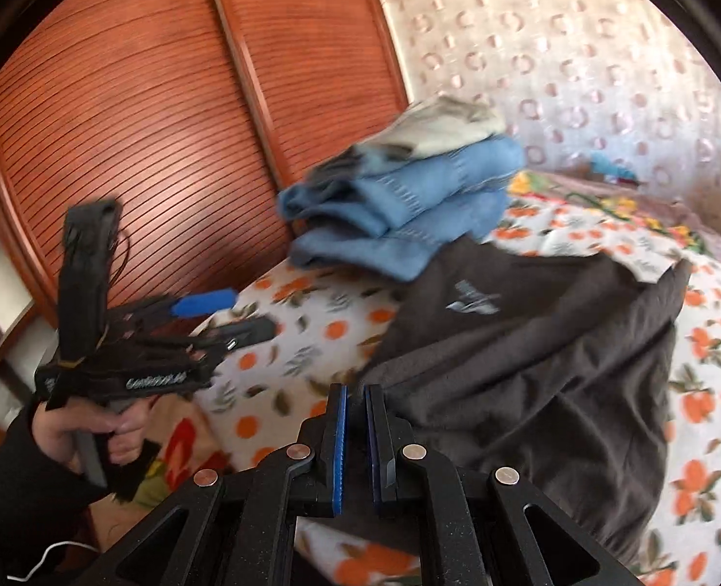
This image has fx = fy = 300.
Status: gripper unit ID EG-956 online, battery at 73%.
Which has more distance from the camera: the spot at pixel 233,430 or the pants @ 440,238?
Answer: The pants @ 440,238, I'd say.
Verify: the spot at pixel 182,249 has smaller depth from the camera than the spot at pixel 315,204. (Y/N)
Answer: N
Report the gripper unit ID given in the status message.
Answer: The gripper unit ID is EG-956.
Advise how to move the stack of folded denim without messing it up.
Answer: Support the stack from underneath and keep it level so the folds stay in place.
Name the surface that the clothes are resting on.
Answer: A bed with an orange-patterned sheet
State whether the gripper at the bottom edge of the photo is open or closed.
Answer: Slightly open, nearly closed
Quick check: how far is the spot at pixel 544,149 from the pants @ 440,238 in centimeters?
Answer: I'd say 189.1 cm.
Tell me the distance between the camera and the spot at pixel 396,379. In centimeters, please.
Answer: Maybe 16.9 cm.
